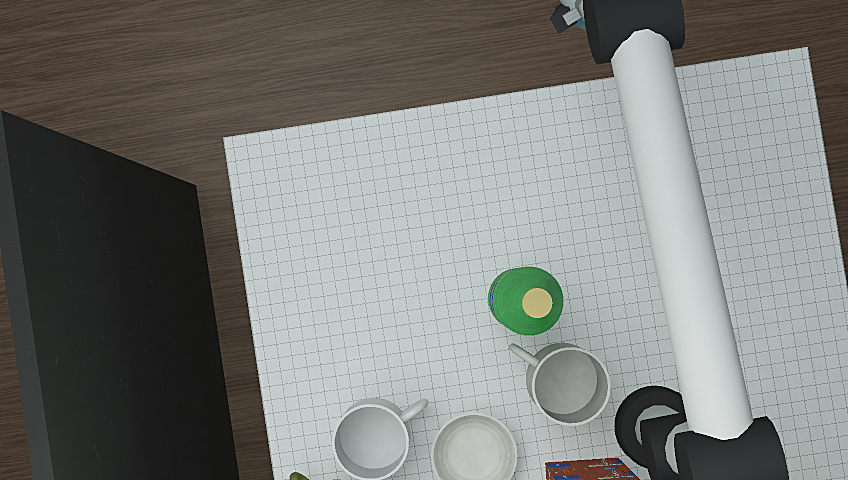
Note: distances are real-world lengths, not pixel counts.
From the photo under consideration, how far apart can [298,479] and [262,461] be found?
0.67 metres

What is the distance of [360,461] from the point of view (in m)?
1.52

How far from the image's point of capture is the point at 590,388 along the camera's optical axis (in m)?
1.52

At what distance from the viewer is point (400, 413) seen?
1489 mm

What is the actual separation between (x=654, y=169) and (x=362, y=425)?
0.56 metres

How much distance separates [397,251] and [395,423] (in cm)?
21.4

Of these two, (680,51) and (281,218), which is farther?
(680,51)

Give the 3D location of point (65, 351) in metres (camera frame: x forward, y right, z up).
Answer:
(1.276, -0.374, -0.116)

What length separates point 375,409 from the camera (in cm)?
152.2

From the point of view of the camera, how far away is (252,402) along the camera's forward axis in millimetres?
2132

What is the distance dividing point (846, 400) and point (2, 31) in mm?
1530

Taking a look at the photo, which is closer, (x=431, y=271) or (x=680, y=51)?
(x=431, y=271)

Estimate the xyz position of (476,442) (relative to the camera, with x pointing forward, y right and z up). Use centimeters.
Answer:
(152.0, 6.5, -25.2)

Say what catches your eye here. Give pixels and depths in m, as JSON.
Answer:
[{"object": "mug", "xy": [566, 382], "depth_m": 1.520}, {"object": "bowl", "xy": [474, 449], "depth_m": 1.519}]

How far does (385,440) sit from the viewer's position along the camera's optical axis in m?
1.52

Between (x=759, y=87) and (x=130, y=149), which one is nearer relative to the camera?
(x=759, y=87)

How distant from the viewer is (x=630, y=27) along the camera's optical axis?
1167 mm

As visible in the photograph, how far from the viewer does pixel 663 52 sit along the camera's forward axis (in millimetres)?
1169
